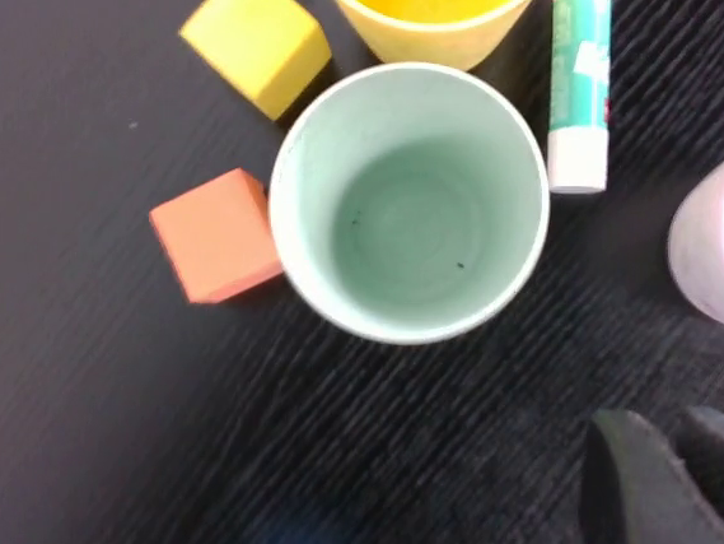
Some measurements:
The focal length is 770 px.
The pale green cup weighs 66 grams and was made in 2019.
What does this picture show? It shows cups, small coloured blocks and a tube on a dark surface, viewed from above.
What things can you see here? Green cup, yellow cup, orange block, yellow block, teal and white tube, pale pink object, gripper parts.
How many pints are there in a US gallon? There are eight pints in a US gallon.
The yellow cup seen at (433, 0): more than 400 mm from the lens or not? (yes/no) no
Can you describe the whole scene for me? A pale green cup stands open on a dark surface, seen from above, with an orange block and a yellow block beside it. A yellow cup, a teal and white tube and a rounded pale pink object are partly in view around it. Dark gripper parts show at the lower right corner.
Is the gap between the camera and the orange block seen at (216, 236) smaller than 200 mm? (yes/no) no
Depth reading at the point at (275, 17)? The estimated depth of the point at (275, 17) from the camera is 271 mm.
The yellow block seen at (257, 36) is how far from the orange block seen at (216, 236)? As the crow flies, the orange block seen at (216, 236) to the yellow block seen at (257, 36) is 71 mm.
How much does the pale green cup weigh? The pale green cup weighs 66 grams.
